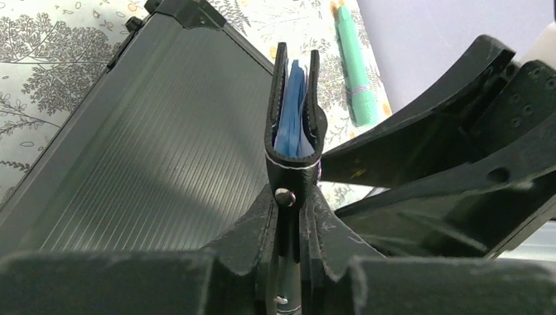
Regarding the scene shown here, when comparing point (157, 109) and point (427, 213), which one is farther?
point (157, 109)

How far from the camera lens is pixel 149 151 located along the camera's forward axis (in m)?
0.250

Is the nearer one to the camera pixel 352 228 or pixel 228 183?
pixel 352 228

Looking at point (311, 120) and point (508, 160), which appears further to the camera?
point (508, 160)

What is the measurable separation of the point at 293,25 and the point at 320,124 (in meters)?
0.500

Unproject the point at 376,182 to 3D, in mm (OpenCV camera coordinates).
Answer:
(60, 15, 214)

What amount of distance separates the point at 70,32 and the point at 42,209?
0.631ft

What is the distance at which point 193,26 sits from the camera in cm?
29.4

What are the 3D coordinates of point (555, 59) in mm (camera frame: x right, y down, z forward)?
(139, -49, 168)

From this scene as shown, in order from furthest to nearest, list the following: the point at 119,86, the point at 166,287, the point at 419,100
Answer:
1. the point at 119,86
2. the point at 419,100
3. the point at 166,287

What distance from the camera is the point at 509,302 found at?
3.0 centimetres

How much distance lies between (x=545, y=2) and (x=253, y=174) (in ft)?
2.054

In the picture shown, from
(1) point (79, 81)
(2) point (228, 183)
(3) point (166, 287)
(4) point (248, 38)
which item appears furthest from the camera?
(4) point (248, 38)

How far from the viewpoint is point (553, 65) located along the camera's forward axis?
6.62 inches

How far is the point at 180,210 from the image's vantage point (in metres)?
0.256

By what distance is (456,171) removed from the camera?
0.157 metres

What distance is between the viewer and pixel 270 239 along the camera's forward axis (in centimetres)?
8.8

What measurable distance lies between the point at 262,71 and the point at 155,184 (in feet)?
0.506

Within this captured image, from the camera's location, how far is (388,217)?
16.7 cm

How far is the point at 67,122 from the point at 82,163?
90 mm

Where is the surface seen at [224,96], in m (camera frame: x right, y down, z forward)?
(-0.045, -0.052, 0.305)

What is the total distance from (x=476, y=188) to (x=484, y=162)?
0.044 ft

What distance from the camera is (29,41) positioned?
0.298 meters
